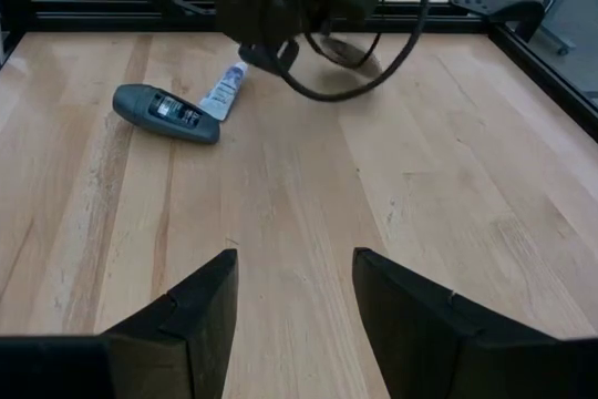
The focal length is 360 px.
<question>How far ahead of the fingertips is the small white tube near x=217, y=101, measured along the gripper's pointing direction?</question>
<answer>Approx. 0.334 m.</answer>
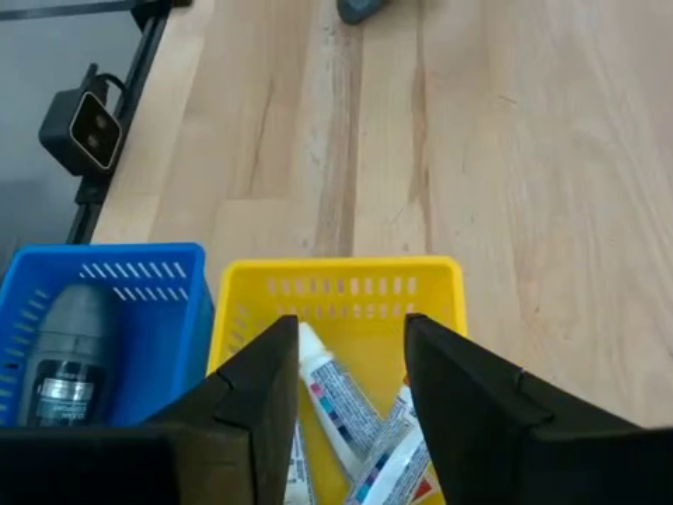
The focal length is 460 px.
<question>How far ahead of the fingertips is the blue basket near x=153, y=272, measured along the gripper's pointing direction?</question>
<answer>Approx. 0.135 m.</answer>
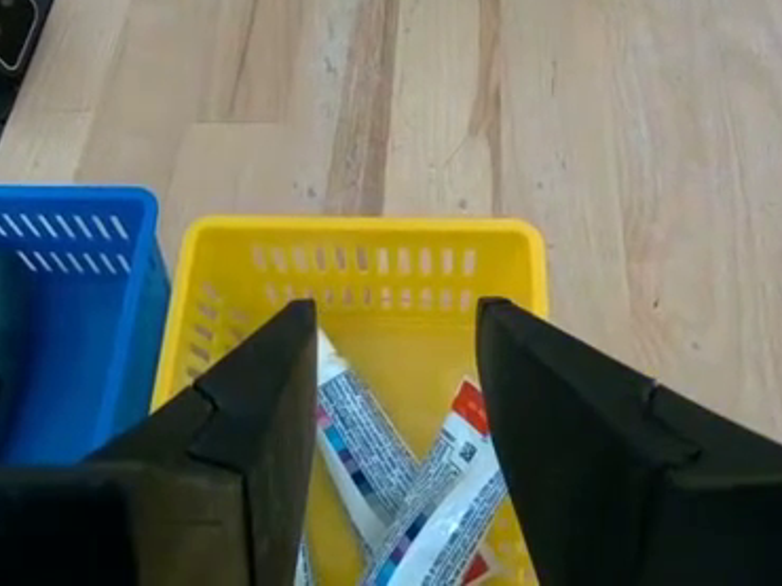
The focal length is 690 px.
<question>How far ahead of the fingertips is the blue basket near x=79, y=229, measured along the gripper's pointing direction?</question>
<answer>Approx. 0.134 m.</answer>
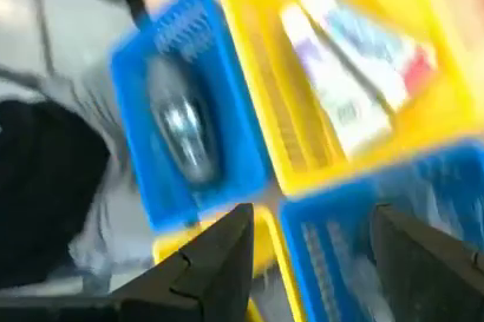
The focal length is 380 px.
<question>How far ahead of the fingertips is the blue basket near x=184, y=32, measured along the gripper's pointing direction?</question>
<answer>Approx. 0.216 m.</answer>
